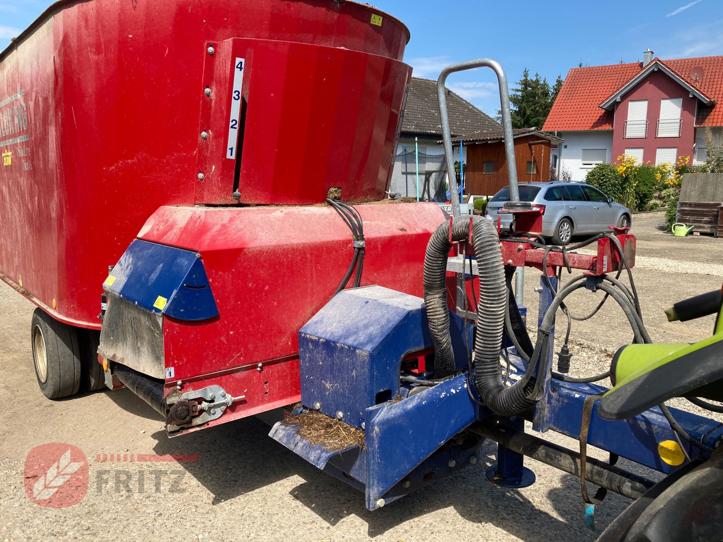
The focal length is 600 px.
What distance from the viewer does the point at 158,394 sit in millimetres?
2955

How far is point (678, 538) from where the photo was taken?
1398 millimetres

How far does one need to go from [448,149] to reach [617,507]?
2055mm

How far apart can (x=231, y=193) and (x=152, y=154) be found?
50 centimetres

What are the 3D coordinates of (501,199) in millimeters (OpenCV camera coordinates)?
(3342, -1701, 14219)

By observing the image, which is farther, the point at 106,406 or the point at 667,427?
the point at 106,406

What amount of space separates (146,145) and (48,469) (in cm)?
205

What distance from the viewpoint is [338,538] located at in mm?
2867

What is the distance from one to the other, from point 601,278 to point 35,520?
297 cm

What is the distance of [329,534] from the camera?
2895mm

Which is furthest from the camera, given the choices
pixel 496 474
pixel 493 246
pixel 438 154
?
pixel 438 154

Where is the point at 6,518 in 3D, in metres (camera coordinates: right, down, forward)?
(-1.84, 1.28, 3.08)

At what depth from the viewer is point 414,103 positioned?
20047 millimetres

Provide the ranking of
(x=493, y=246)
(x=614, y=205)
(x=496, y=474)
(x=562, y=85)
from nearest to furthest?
1. (x=493, y=246)
2. (x=496, y=474)
3. (x=614, y=205)
4. (x=562, y=85)

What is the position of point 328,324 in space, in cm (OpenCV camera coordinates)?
(-17, 28, 309)

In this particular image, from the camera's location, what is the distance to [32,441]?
3.96 metres

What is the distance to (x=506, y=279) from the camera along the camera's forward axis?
2.65 metres

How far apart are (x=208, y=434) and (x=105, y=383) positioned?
126 cm

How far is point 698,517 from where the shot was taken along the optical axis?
1.41m

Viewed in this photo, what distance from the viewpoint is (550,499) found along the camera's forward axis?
3.16 metres

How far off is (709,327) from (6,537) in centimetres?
666

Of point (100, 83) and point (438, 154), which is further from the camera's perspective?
point (438, 154)

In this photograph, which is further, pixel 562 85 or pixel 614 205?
pixel 562 85
